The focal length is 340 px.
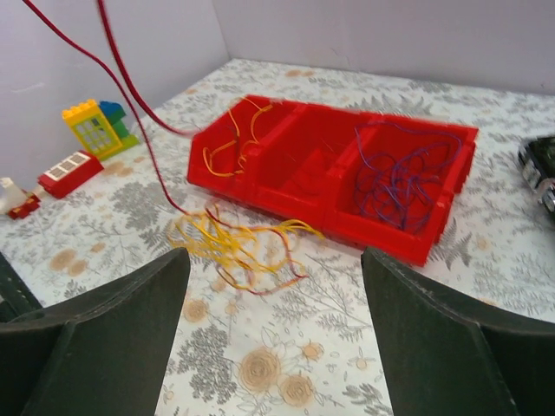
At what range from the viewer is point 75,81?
712mm

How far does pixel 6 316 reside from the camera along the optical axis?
1.475ft

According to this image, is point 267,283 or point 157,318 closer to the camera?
point 157,318

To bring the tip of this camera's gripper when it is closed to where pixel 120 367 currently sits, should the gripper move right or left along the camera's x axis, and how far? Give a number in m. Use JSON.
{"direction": "left", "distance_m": 0.039}

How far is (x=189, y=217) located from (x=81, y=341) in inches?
17.63

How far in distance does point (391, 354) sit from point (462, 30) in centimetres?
63.0

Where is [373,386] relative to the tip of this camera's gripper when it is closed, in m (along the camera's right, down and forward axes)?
(0.086, 0.136, 0.149)

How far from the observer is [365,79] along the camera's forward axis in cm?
70.1

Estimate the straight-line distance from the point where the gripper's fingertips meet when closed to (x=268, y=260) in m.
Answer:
0.28

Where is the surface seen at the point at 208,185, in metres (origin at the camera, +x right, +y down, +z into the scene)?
(-0.102, -0.040, 0.502)

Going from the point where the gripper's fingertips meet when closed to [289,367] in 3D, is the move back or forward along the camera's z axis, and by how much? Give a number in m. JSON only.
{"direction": "forward", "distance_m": 0.176}

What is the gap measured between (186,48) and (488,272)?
0.83 meters

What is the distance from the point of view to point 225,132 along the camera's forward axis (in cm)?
54.1

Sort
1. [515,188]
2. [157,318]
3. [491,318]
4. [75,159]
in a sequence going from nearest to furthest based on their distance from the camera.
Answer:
[491,318] → [157,318] → [515,188] → [75,159]

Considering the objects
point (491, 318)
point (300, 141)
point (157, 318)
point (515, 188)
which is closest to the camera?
point (491, 318)

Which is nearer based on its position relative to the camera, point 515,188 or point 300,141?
point 515,188

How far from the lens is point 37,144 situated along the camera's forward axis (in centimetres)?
69.2

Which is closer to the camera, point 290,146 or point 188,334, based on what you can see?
point 188,334

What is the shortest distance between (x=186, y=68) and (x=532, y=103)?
2.482ft

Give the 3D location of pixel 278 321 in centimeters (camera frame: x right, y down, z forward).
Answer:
(0.1, 11.6, 36.2)

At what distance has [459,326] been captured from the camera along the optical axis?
70mm

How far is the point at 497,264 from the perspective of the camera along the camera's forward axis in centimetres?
35.5

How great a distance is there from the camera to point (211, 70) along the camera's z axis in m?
0.94

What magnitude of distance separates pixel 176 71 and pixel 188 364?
749mm

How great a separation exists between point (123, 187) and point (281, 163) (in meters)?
0.30

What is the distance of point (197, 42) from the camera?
875mm

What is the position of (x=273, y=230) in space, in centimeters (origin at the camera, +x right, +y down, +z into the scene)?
(-0.6, 2.5, 45.5)
